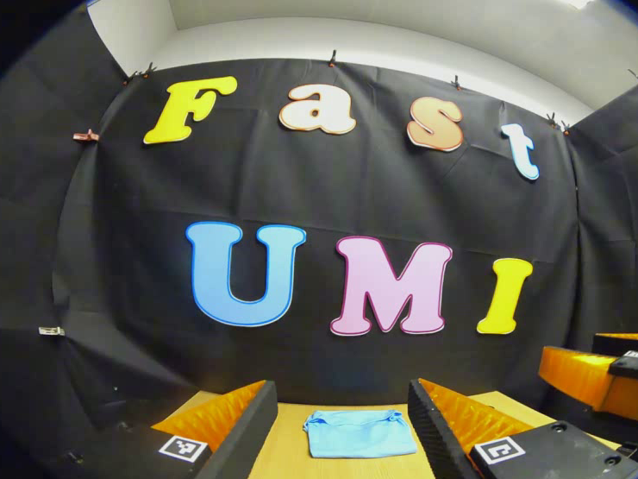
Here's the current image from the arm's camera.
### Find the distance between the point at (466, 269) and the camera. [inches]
About 30.9 in.

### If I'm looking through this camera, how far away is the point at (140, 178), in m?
About 0.775 m.

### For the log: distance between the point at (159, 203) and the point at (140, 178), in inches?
About 5.8 in.

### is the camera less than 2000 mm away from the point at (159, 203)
Yep.

